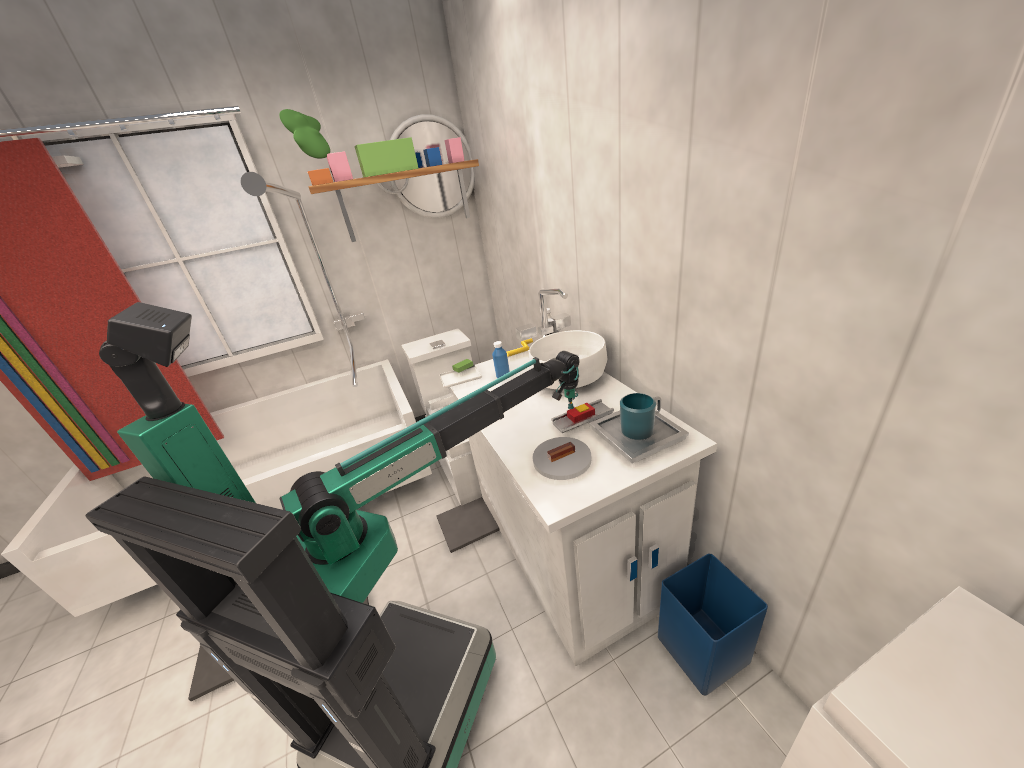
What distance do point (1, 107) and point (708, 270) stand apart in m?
2.888

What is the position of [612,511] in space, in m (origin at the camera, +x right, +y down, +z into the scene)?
(0.311, 0.395, 1.253)

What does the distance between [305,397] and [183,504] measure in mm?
1997

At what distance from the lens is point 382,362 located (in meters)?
2.757

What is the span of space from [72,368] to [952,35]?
10.162ft

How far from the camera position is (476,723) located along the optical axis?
1459 mm

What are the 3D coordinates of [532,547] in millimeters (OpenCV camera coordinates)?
(81, 644, 1592)

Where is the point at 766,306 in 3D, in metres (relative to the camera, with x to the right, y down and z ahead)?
(0.656, -0.200, 1.043)

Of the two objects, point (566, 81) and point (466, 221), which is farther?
point (466, 221)

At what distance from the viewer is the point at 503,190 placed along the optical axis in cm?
222.6

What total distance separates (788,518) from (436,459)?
1048mm

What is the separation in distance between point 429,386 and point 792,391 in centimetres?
189.5

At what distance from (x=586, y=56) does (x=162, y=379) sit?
1525 mm

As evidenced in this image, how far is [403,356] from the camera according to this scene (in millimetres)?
2885

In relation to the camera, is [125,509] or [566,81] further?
[566,81]

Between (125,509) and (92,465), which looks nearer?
(125,509)

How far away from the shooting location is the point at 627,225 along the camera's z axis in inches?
55.81

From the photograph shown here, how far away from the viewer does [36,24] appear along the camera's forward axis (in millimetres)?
1650

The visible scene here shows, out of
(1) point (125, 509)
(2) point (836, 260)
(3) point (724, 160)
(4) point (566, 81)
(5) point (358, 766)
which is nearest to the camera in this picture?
(1) point (125, 509)

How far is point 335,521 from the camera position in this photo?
96.4 cm

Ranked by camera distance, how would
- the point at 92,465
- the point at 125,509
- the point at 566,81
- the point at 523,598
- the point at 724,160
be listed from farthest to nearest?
the point at 92,465
the point at 523,598
the point at 566,81
the point at 724,160
the point at 125,509

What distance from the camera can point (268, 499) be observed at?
202.4 cm

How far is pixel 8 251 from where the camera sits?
5.526ft
